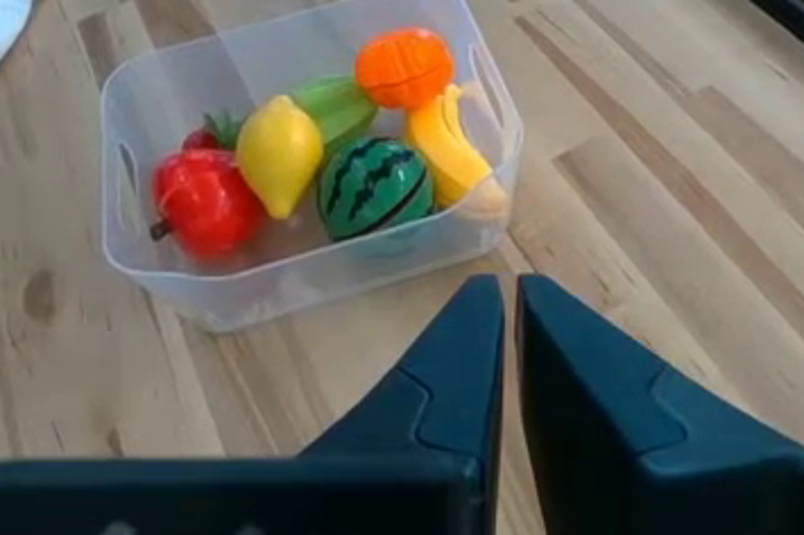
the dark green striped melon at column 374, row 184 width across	2.2 inches
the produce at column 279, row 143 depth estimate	14.7 inches
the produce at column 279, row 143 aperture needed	1.8 inches
